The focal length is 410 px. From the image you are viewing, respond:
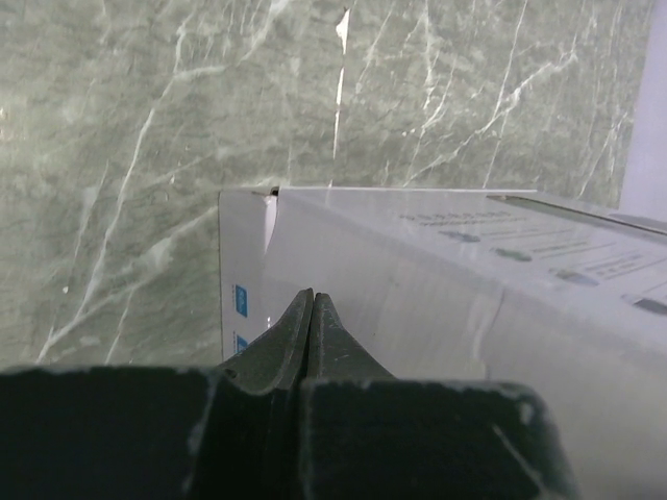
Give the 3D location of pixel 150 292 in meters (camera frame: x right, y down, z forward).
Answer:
(-0.099, 0.022, 0.221)

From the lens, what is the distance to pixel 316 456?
0.03 meters

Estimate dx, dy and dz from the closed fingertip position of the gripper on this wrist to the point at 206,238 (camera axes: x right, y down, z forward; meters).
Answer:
(-0.067, -0.026, 0.087)

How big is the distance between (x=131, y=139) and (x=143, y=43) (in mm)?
48

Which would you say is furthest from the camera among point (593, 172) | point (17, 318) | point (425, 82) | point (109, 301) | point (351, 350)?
point (593, 172)

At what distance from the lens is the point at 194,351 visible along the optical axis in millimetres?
241

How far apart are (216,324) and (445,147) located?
0.804ft

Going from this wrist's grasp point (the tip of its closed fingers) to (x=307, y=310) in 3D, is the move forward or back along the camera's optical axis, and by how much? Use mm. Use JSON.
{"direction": "back", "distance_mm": 29}

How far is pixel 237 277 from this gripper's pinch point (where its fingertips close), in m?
0.09

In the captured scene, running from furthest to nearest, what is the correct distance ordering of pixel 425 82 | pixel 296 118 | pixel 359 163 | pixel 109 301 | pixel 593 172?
pixel 593 172 → pixel 425 82 → pixel 359 163 → pixel 296 118 → pixel 109 301

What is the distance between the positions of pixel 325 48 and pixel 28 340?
0.24m

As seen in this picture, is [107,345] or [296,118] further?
[296,118]

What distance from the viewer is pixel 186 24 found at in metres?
0.21

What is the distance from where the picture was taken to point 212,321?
246 mm

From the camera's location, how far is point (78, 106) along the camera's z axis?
188mm

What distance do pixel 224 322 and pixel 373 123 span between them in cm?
17.7

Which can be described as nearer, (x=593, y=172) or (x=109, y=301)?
(x=109, y=301)

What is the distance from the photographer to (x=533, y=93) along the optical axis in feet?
1.44

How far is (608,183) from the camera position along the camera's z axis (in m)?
0.61

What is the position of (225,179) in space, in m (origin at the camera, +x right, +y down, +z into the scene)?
(-0.062, -0.043, 0.238)

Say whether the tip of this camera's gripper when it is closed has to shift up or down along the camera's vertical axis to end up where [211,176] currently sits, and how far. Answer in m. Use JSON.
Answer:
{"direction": "up", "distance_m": 0.061}

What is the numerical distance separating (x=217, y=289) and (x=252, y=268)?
0.157ft

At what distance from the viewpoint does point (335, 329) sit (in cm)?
10.4

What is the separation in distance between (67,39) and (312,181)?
150mm

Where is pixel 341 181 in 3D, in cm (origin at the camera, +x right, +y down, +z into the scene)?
(0.7, -5.1, 29.1)

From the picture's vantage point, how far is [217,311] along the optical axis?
0.811 ft
